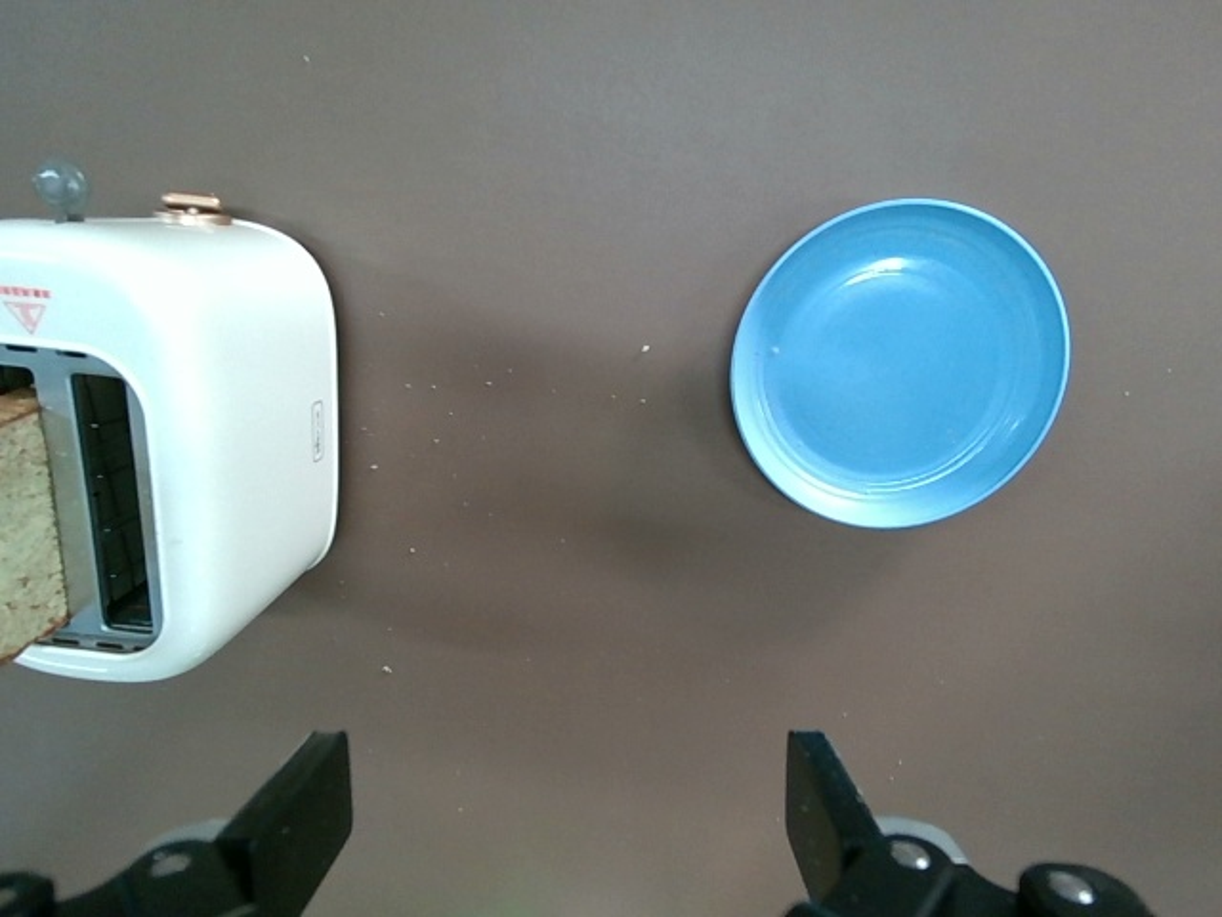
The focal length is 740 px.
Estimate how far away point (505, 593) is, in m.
0.525
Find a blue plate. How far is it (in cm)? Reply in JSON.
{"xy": [902, 362], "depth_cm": 45.7}
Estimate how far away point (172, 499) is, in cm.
33.6
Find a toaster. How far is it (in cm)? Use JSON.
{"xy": [172, 335], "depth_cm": 31.7}
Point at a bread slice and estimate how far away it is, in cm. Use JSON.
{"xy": [31, 564], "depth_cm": 33.4}
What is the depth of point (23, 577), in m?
0.331
